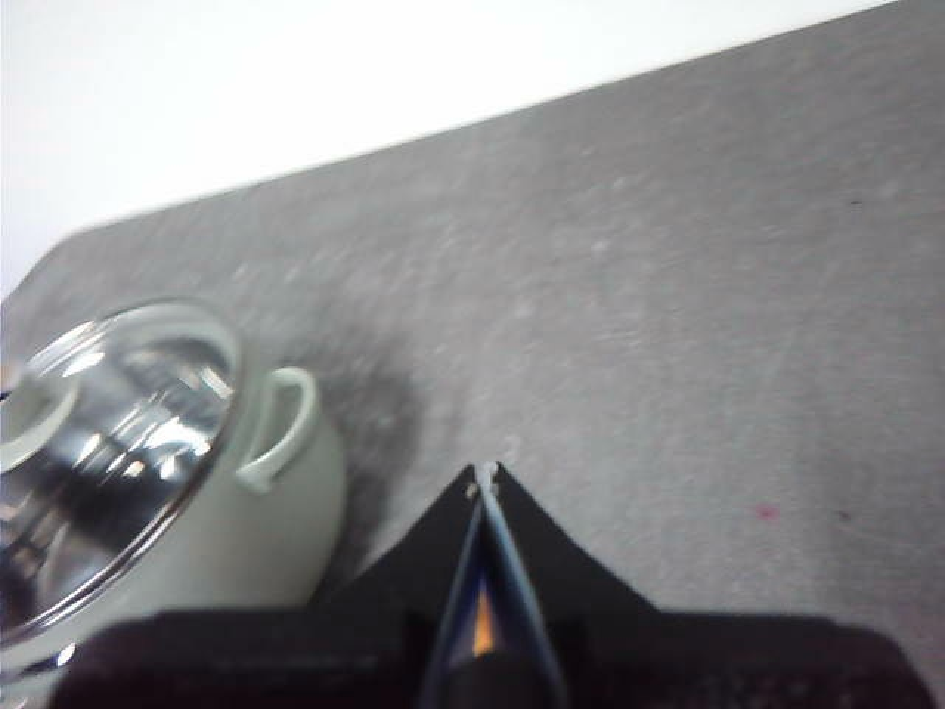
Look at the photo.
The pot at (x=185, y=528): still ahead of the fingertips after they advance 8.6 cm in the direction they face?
yes

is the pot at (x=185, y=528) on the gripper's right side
no

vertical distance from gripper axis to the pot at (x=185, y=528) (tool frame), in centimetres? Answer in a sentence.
Shift 12.4 cm down to line up.

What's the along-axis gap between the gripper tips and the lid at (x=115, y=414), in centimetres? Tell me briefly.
Estimated 29.5 cm.

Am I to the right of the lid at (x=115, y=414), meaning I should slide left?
yes

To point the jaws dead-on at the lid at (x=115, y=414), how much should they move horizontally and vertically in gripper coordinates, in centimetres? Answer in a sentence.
Shift 25.0 cm left and 13.2 cm down.

